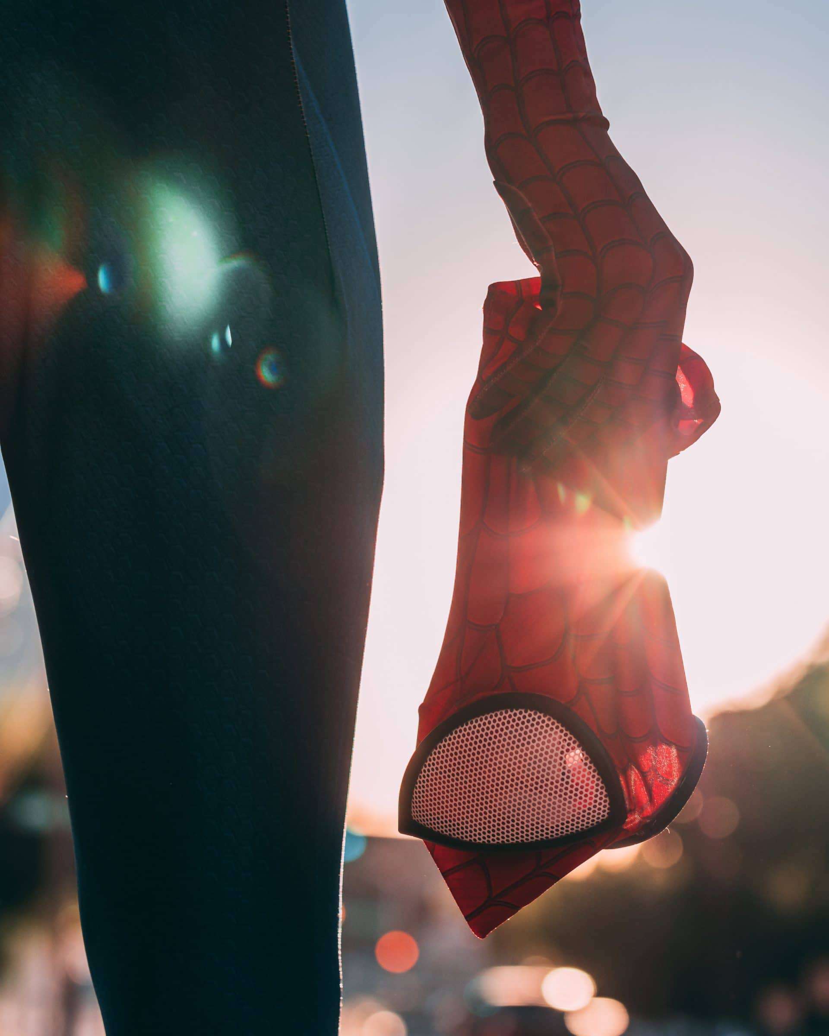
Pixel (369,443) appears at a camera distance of 63.4 centimeters.
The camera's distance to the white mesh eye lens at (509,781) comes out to 63.4 centimeters.
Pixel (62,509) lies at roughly 62.8 centimeters from the camera.
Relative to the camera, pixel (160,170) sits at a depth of 63.2 centimeters.
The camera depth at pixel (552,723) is 63.6 centimeters.
